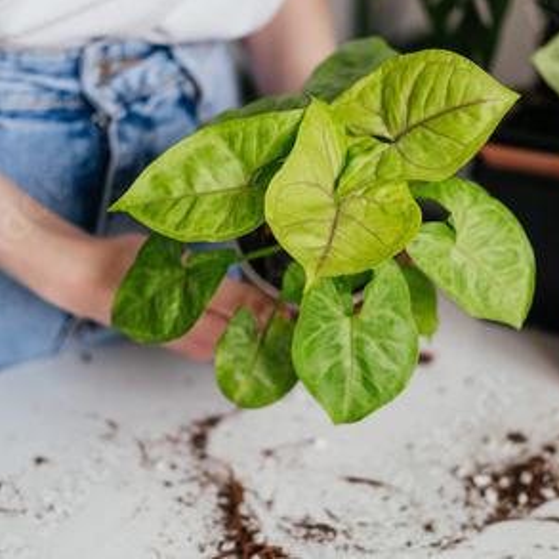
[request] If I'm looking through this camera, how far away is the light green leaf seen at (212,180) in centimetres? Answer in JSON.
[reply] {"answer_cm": 86.5}
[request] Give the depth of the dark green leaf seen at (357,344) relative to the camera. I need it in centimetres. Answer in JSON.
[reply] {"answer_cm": 87.3}
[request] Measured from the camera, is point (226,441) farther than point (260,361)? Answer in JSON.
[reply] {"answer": true}
